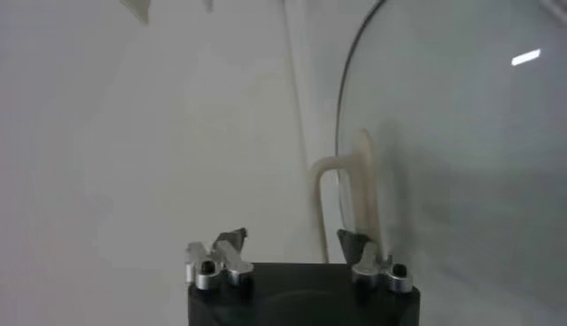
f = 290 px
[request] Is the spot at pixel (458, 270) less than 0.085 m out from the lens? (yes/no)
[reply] No
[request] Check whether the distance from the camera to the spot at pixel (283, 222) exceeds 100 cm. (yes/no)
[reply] No
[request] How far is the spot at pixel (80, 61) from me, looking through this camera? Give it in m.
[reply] 0.533 m
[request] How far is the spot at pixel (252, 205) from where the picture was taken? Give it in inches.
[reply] 21.9 in
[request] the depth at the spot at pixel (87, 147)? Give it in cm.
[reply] 53.2 cm
